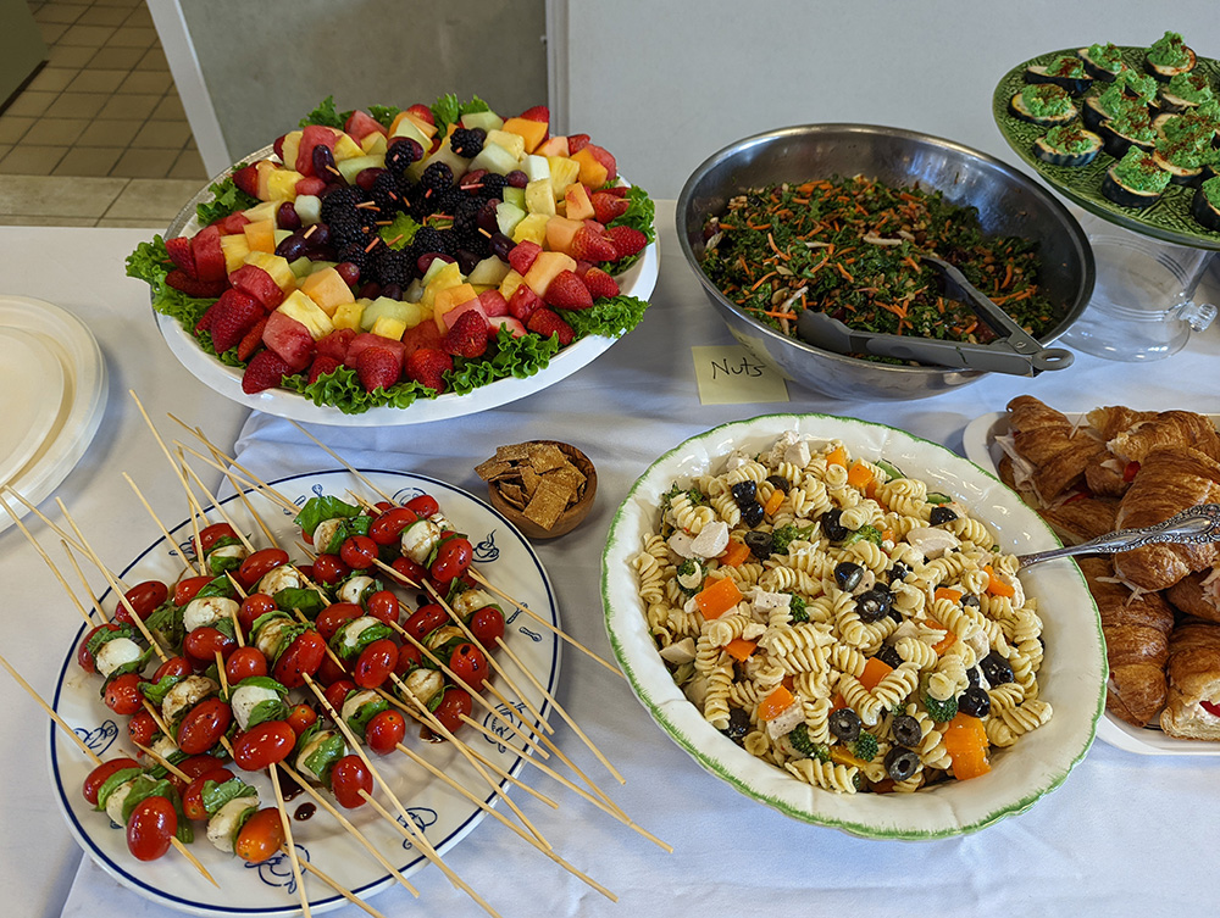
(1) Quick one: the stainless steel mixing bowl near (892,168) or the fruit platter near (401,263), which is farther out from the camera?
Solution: That's the stainless steel mixing bowl.
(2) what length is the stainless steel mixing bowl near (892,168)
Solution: Looks like 0.369 meters.
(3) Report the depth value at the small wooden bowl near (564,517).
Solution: It's about 0.687 meters away.
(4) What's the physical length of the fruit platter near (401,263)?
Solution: About 0.405 meters.
